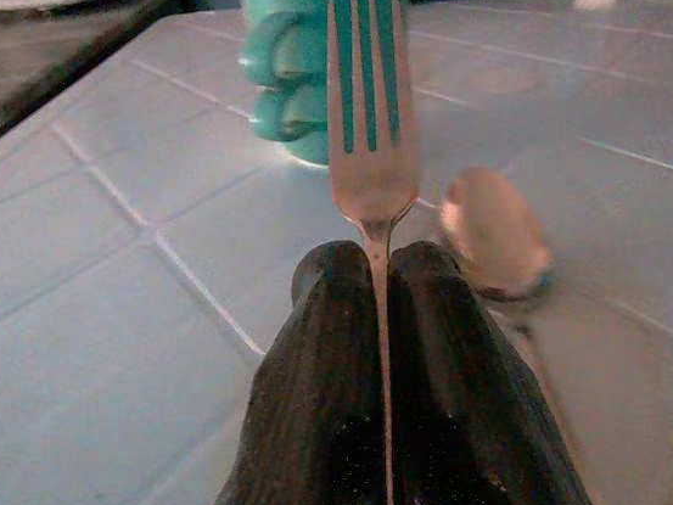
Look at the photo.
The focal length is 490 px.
(1) Along the viewing direction, how far away is the fork near [375, 181]?
(A) 205 mm (B) 120 mm
Solution: B
(2) which one closer to camera, the spoon near [498, 231] or the point at [125, 279]?
(A) the point at [125, 279] (B) the spoon near [498, 231]
Solution: B
(3) How much distance separates the camera from the point at [437, 463]?
(A) 145 mm (B) 221 mm (C) 63 mm (D) 95 mm
Solution: C
(4) Report the depth difference of the point at [160, 108] with respect to the point at [139, 280].
(A) 167 mm (B) 349 mm (C) 80 mm (D) 730 mm
Solution: A
(5) how far behind the point at [334, 295], depth-wise, is the point at [624, 46]?
(A) 162 mm (B) 87 mm (C) 302 mm (D) 47 mm
Solution: C
